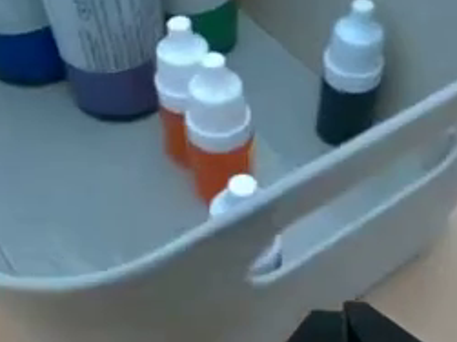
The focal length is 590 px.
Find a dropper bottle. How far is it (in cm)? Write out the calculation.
Position in the image: (352, 57)
Edges: (324, 69), (380, 75)
Apparent span = √((380 - 324)² + (75 - 69)²) = 56 px
Real span ≈ 1.7 cm
Distance = focal length × real span / apparent span = 590 × 1.7 / 56 = 17.9 cm
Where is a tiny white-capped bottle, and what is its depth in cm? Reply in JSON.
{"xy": [182, 48], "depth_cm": 16.6}
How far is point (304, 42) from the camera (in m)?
0.219
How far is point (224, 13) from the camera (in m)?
0.213
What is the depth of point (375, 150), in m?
0.109
